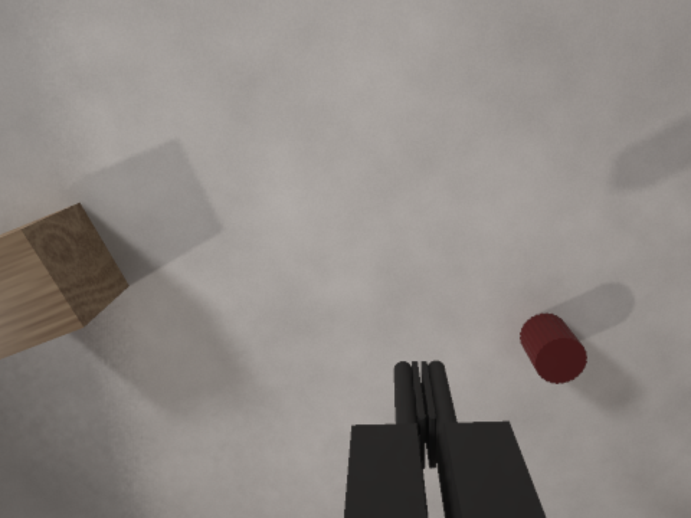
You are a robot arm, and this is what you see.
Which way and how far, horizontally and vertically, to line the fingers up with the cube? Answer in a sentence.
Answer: Shift it 14.1 cm left and 2.0 cm up.
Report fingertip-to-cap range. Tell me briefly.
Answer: Looks like 8.7 cm.
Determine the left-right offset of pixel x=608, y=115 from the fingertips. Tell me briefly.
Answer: Probably 8.3 cm right.
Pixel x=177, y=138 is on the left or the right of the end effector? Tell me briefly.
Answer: From what I can see, left.
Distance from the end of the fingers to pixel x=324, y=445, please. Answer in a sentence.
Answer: The gap is 12.6 cm.
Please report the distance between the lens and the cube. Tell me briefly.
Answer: Maybe 19.7 cm.
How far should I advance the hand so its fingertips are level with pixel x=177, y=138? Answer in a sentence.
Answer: I'd say 7.8 cm.
